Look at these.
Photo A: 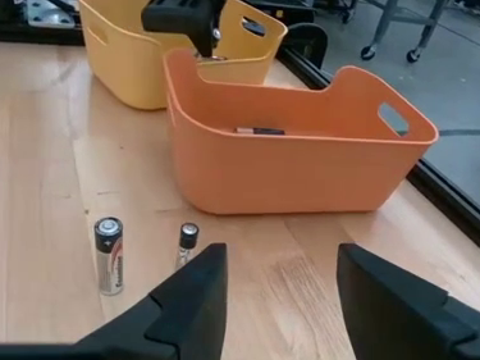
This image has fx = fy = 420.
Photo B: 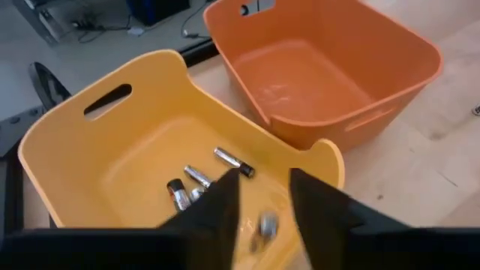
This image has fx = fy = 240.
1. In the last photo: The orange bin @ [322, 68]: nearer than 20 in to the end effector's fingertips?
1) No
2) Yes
2
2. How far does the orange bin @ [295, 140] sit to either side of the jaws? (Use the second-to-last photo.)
right 0.8 in
